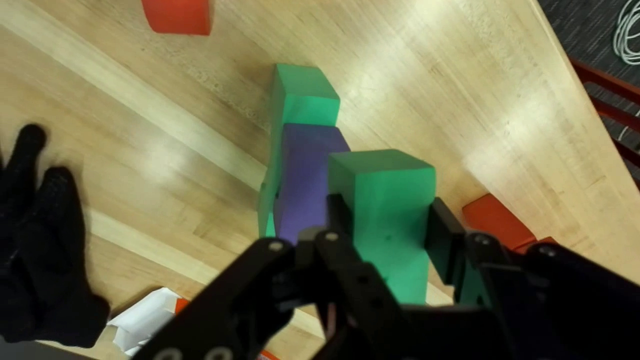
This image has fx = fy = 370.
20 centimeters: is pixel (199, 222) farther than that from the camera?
yes
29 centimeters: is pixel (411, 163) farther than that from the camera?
no
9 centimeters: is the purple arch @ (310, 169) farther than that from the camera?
yes
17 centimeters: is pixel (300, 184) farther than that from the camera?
yes
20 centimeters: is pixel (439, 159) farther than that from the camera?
yes
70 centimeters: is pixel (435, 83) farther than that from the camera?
no
